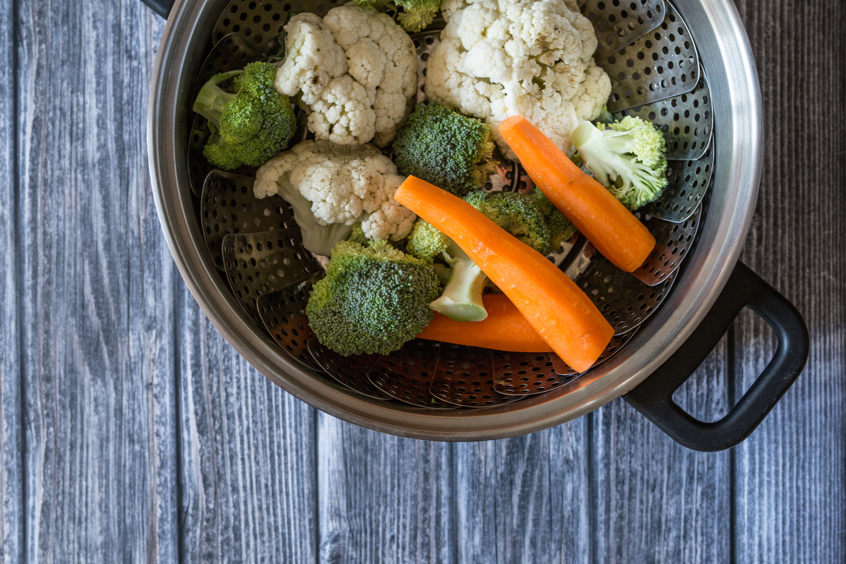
Measured from the camera, the black pot handle at pixel column 700, row 348 is 10 in away.
The range from the camera to the surface at column 280, row 255 is 11 in.
Along the camera's viewing axis, the small broccoli piece at pixel column 371, row 298 is 10 in out.
The peeled carrot at pixel column 517, row 274 lies at roughly 10 in from the camera.
The Euclidean distance from the perforated metal petal at pixel column 238, row 210 to the black pot handle at pixel column 700, row 348 measures 8 in.
